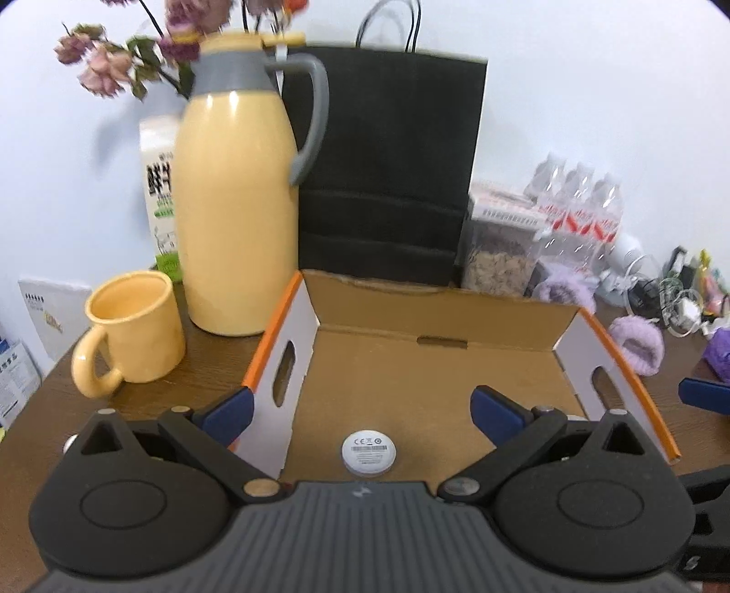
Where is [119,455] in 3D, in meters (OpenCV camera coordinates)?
(-0.056, 0.035, 0.058)

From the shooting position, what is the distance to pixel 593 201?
47.3 centimetres

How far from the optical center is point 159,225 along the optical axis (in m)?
0.387

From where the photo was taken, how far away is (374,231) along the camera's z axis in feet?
1.490

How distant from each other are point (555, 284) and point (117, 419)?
1.472 feet

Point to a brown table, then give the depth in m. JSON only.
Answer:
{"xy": [215, 360], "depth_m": 0.323}

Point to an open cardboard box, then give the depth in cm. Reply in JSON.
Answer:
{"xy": [438, 315], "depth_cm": 36.7}

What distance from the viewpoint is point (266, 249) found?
32.6 centimetres

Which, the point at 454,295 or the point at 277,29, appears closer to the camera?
the point at 277,29

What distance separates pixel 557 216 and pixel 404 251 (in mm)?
268

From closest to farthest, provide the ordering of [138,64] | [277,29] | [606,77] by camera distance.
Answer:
[277,29], [138,64], [606,77]

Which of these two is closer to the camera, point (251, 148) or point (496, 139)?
point (251, 148)

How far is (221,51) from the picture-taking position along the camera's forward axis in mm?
228

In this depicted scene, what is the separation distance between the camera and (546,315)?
358 millimetres

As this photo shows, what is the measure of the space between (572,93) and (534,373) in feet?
1.506

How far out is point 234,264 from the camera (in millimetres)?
317

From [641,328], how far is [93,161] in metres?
1.013

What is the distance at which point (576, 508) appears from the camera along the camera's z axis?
4.6 cm

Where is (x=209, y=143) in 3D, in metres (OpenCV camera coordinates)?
(-0.137, -0.144, 0.259)

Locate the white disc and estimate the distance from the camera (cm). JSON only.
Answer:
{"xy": [368, 453], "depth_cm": 24.0}
